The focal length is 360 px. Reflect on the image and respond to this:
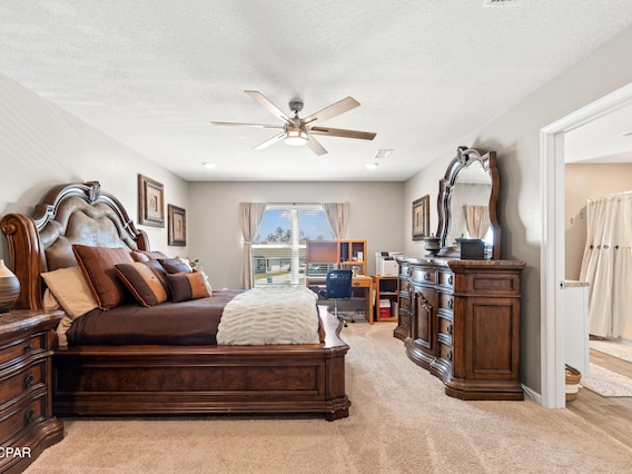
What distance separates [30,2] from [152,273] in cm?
197

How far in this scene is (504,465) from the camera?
77.4 inches

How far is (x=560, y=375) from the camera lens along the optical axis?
265cm

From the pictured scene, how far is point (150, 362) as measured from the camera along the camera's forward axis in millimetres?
2426

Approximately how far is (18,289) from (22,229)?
551 mm

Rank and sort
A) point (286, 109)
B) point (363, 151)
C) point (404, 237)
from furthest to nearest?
1. point (404, 237)
2. point (363, 151)
3. point (286, 109)

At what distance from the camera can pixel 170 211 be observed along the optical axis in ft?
17.5

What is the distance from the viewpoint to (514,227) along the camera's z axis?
309cm

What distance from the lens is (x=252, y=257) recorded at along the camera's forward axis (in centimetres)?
636

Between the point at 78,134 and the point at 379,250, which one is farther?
the point at 379,250

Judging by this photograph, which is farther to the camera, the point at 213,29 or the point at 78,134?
the point at 78,134

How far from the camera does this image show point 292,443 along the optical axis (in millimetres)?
2153

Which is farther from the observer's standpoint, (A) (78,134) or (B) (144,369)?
(A) (78,134)

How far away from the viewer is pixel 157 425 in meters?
2.37

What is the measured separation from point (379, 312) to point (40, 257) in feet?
15.0

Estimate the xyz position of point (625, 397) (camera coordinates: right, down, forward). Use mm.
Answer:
(2444, 1270, 2882)

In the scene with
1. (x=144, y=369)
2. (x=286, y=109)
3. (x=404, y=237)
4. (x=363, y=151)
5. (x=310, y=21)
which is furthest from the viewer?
(x=404, y=237)

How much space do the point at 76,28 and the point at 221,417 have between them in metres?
2.52

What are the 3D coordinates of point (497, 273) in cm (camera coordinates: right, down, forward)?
(144, 29, 287)

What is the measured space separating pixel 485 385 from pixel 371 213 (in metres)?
4.02

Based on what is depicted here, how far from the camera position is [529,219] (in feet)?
9.46

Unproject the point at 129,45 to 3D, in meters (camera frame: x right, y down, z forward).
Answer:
(-1.09, -1.12, 2.06)

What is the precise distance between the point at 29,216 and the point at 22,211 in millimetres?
56
